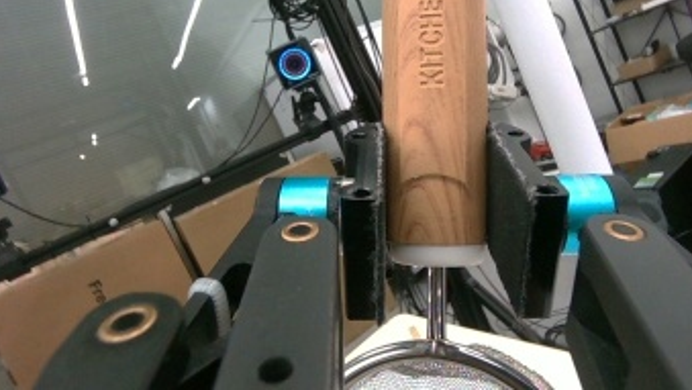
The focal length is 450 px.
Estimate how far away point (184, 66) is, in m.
2.675
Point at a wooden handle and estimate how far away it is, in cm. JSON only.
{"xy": [433, 76], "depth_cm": 11.1}
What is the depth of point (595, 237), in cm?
6.8
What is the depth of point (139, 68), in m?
2.586
